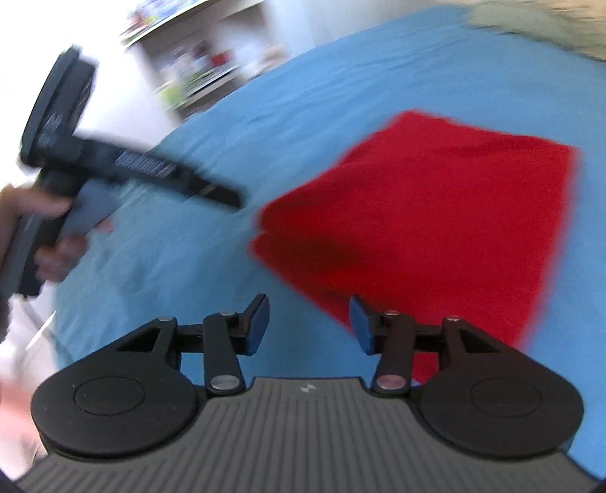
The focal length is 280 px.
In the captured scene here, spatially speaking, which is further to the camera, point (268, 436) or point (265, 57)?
point (265, 57)

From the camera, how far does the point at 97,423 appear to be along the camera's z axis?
37 millimetres

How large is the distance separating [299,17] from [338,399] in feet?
3.953

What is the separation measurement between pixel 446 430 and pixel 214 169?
1.593ft

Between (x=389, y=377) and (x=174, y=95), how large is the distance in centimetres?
129.1

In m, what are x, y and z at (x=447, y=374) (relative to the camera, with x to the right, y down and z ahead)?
(0.034, 0.032, 0.058)

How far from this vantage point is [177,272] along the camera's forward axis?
31.8 centimetres

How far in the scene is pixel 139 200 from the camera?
0.482 m

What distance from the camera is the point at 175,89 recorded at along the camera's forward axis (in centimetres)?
99.0

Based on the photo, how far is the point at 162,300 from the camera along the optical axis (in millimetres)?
294

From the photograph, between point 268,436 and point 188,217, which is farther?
point 188,217

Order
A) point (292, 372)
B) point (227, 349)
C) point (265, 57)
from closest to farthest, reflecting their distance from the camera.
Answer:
1. point (227, 349)
2. point (292, 372)
3. point (265, 57)

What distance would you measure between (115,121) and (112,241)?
0.915m

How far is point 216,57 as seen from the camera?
3.253 ft

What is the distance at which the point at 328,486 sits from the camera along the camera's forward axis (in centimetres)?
3.3

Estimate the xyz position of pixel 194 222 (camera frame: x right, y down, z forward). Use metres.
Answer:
(-0.159, -0.030, 0.374)

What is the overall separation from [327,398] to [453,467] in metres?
0.032

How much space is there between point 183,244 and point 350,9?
4.327 feet

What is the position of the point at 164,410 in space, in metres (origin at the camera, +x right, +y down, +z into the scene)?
(-0.030, 0.035, 0.046)

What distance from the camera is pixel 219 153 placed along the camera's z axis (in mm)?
493

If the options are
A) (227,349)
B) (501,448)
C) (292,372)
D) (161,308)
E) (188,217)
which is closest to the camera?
(501,448)

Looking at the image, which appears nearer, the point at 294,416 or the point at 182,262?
the point at 294,416

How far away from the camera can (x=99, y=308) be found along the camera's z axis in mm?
319
